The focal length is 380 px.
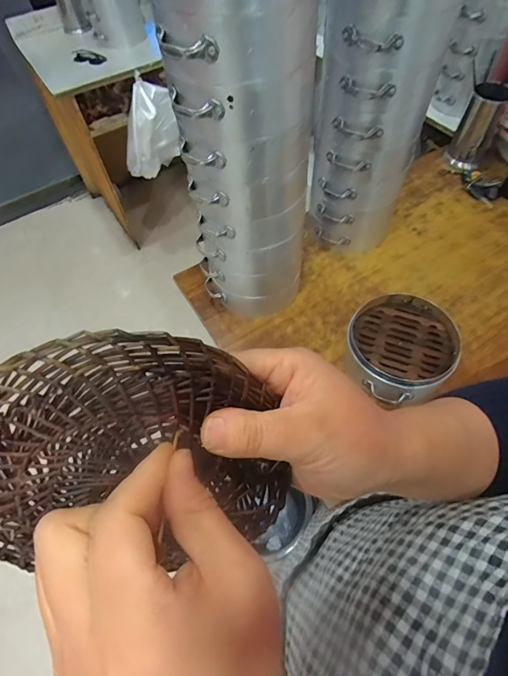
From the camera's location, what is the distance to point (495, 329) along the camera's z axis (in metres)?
0.752

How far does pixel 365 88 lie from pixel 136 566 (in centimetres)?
69.7

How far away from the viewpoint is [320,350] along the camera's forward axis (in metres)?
0.752

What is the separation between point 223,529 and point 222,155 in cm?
48.2

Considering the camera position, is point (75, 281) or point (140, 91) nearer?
point (140, 91)

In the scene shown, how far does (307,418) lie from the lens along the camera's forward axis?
0.182 metres

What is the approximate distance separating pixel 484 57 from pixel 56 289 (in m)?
1.891

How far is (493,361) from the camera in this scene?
0.711 m

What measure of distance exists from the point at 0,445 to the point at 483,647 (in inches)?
9.17

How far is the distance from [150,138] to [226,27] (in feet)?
3.920

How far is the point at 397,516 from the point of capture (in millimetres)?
308

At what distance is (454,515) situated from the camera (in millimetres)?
246

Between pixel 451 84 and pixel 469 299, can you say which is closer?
pixel 469 299

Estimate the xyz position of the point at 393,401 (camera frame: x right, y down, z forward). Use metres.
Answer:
(0.240, 0.110, 0.658)

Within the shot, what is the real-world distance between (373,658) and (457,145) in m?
1.193

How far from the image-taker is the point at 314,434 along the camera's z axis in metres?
0.178

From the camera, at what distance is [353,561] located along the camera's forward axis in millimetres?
309

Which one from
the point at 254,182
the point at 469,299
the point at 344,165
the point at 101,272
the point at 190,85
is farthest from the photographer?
the point at 101,272

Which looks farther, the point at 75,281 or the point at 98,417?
the point at 75,281

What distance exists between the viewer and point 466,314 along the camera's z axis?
77.5 centimetres

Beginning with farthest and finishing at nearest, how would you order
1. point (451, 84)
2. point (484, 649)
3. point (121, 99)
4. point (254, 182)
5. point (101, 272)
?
point (101, 272), point (121, 99), point (451, 84), point (254, 182), point (484, 649)

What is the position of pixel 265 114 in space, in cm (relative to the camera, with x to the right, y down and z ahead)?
(1.4, -28.9, 49.3)

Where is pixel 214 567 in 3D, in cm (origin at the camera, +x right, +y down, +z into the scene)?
(-1.5, 8.9, 14.9)
